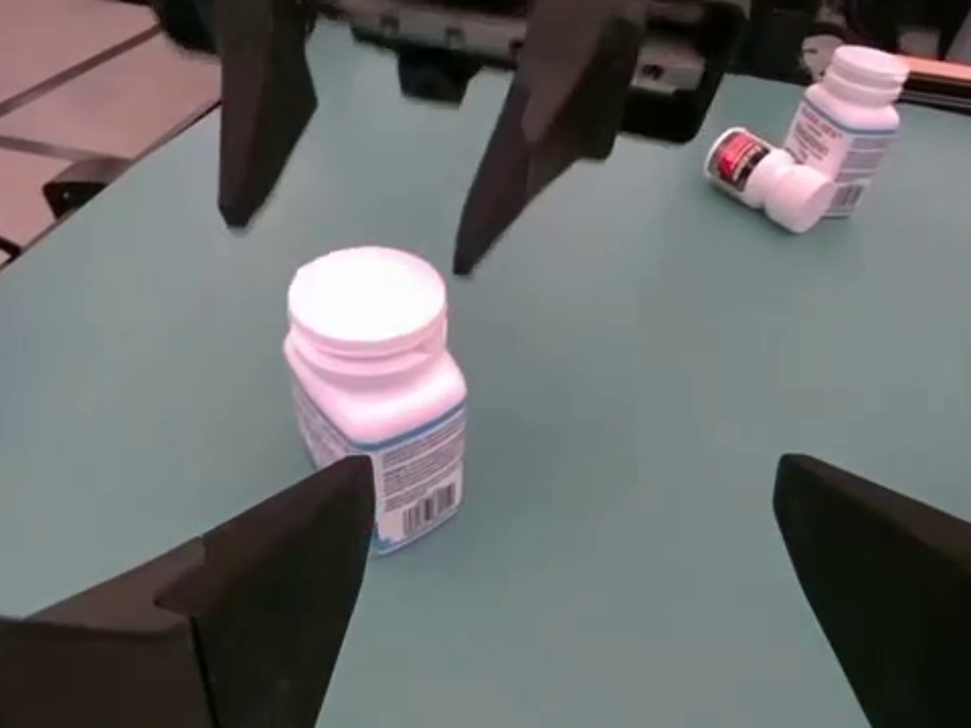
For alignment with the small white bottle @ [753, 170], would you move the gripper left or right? Right
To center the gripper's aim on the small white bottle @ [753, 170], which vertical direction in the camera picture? Up
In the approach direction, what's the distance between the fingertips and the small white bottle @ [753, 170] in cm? 28.3 centimeters
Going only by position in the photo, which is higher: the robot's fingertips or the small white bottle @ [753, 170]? The small white bottle @ [753, 170]
